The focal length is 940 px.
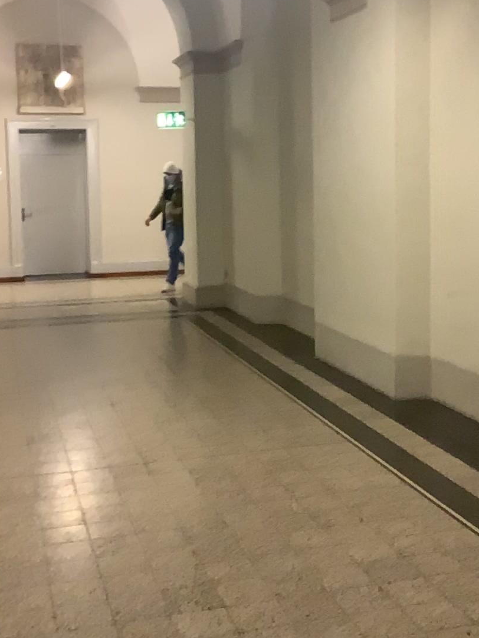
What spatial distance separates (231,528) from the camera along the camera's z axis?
4.27 m

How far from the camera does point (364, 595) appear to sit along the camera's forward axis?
361 centimetres

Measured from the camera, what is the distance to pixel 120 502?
464 centimetres

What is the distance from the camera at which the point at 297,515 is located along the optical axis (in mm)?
4403

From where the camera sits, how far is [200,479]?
4.92 m

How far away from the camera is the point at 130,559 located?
3.99m

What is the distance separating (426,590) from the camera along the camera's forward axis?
11.9ft
